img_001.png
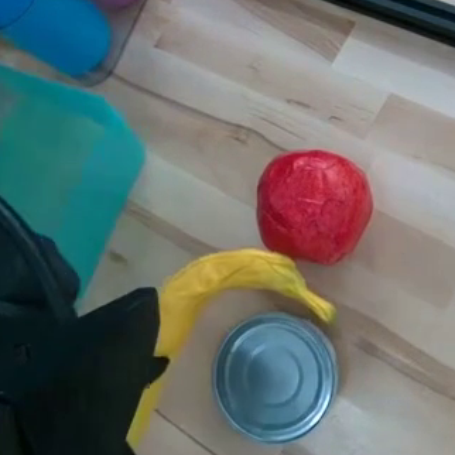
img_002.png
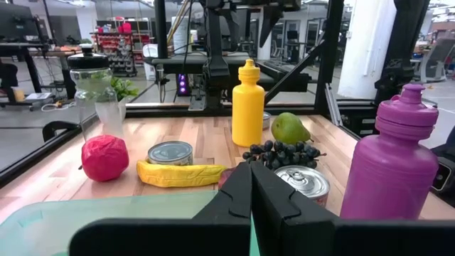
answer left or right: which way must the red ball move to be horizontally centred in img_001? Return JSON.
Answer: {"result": "left"}
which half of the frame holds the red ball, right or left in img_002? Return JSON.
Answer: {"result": "left"}
